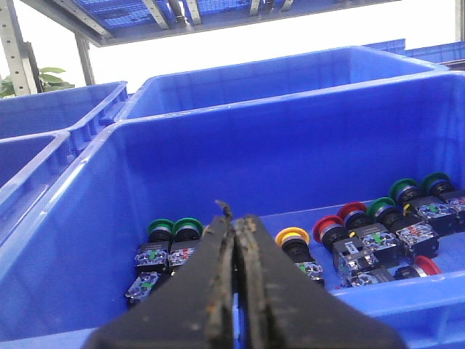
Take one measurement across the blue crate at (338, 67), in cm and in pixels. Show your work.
Real size ≈ 42.1 cm
Edges: (130, 100), (404, 57)
Size in pixels = sqrt((404 - 130)^2 + (100 - 57)^2) = 277 px
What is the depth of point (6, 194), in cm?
28.2
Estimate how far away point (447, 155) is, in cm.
45.1
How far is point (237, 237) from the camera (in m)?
0.11
